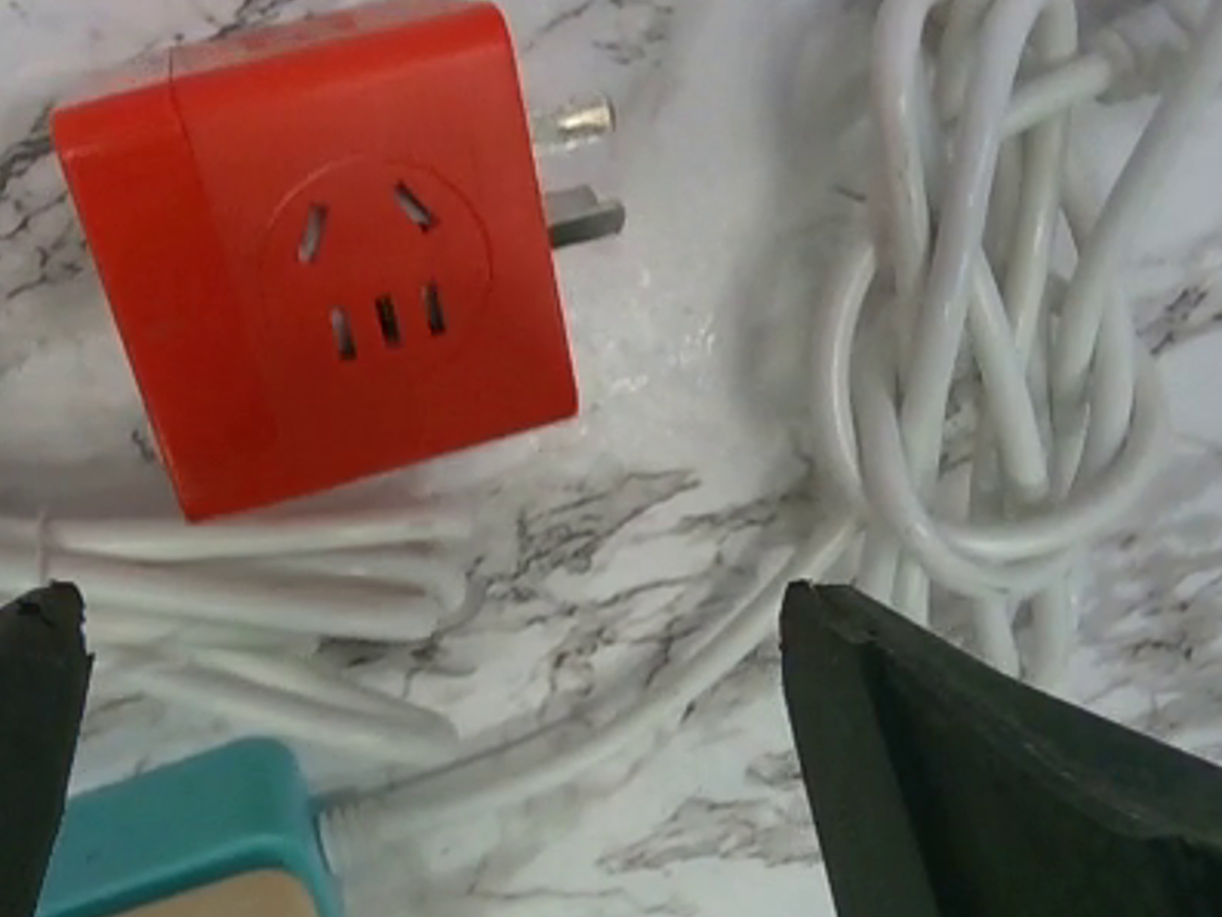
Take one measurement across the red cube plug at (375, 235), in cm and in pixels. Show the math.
True span ≈ 5.7 cm
Opposite edges: (113, 304), (539, 193)
Span in the image = √((539 − 113)² + (304 − 193)²) = 440 px
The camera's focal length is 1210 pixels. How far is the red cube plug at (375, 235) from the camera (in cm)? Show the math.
Depth = focal length × true span ÷ span in the image = 1210 × 5.7 ÷ 440 = 15.7 cm
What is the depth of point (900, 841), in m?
0.111
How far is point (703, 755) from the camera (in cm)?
28.3
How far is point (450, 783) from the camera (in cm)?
26.8
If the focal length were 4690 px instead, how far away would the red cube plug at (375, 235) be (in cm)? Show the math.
Depth = focal length × true span ÷ span in the image = 4690 × 5.7 ÷ 440 = 60.8 cm
